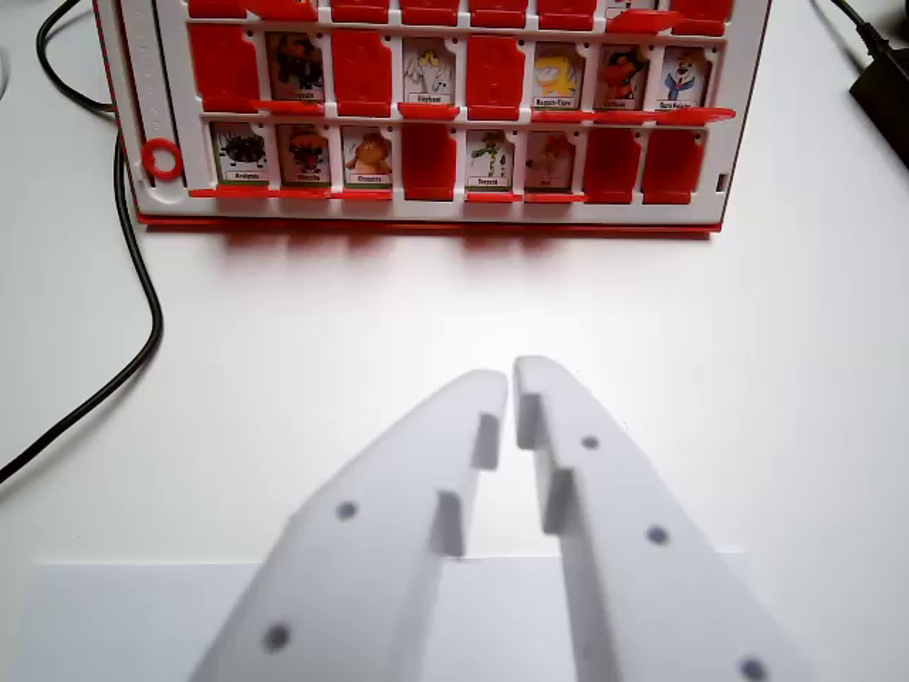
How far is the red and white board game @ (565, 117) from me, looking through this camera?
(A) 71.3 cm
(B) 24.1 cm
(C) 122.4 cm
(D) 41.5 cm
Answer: B
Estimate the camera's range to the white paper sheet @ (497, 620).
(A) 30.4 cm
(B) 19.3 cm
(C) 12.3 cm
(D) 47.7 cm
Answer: B
